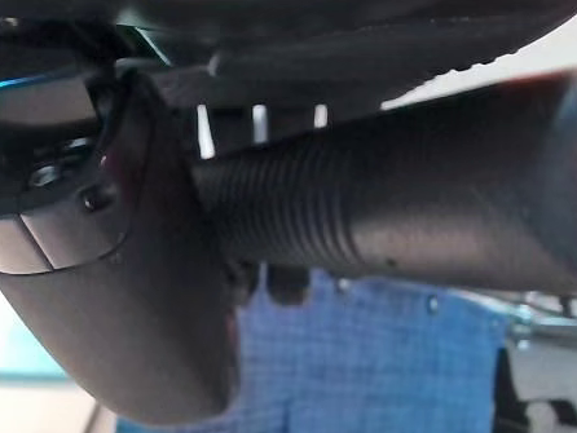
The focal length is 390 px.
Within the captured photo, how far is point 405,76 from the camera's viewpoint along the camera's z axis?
0.222 ft

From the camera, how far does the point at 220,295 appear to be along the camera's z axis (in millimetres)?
76

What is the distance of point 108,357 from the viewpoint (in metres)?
0.06

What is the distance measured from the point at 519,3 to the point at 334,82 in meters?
0.03

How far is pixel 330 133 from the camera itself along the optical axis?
2.88 inches

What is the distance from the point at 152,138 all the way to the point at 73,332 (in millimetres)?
35

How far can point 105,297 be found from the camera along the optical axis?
0.185 ft

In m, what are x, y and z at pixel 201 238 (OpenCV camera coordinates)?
(-0.016, 0.004, 0.071)

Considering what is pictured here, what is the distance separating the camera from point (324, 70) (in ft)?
0.21

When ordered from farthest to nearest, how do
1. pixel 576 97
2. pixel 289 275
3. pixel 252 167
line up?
1. pixel 289 275
2. pixel 252 167
3. pixel 576 97

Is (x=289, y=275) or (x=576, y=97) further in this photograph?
(x=289, y=275)

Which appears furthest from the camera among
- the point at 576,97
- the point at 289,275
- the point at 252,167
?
the point at 289,275

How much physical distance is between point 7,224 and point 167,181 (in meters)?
0.02

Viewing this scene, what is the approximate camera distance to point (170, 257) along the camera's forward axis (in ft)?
0.20

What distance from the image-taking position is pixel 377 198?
6.4 centimetres

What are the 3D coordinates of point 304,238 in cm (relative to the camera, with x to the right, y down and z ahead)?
(0.3, 0.4, 7.1)

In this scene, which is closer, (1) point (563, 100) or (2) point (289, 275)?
(1) point (563, 100)

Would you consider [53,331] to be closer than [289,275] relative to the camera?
Yes

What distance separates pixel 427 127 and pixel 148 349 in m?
0.06

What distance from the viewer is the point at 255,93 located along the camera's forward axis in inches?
3.30

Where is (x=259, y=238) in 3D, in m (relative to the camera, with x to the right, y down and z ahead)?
(-0.006, 0.004, 0.077)

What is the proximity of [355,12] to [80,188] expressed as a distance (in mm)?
40
